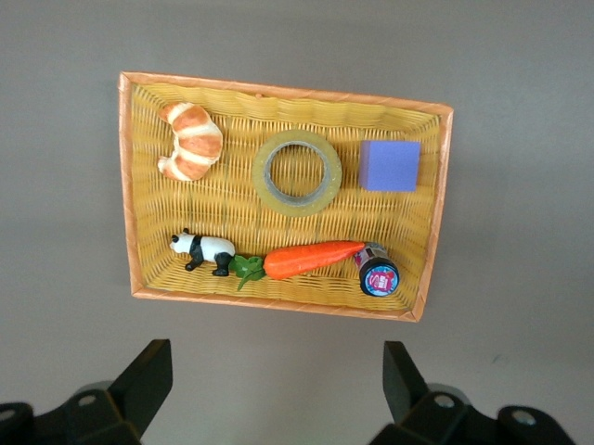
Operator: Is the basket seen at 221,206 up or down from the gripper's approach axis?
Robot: Up
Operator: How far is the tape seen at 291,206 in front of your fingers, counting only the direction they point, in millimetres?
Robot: 304 mm
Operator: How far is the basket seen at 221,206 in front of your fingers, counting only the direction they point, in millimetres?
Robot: 352 mm
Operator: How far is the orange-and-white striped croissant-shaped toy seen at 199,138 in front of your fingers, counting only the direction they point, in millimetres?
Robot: 288 mm
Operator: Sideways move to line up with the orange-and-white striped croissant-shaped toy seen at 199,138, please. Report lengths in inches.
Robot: Left by 4.5 in
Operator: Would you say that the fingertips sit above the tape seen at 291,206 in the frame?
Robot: Nope
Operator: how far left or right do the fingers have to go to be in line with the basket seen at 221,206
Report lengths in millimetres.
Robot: Left by 102 mm
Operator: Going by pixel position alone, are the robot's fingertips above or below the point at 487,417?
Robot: Above
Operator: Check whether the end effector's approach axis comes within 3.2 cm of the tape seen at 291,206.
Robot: Nope
